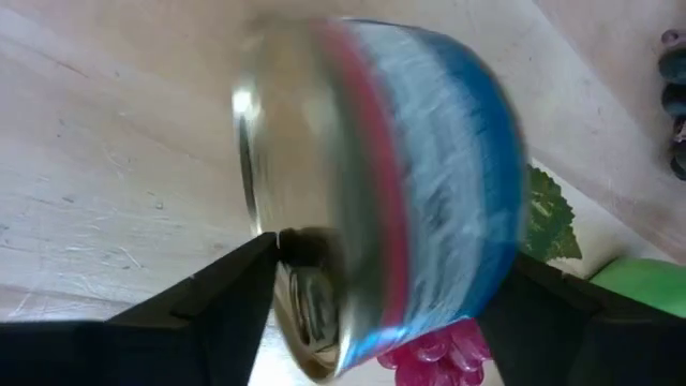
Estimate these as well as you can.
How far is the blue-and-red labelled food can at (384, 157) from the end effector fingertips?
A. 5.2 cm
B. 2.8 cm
A
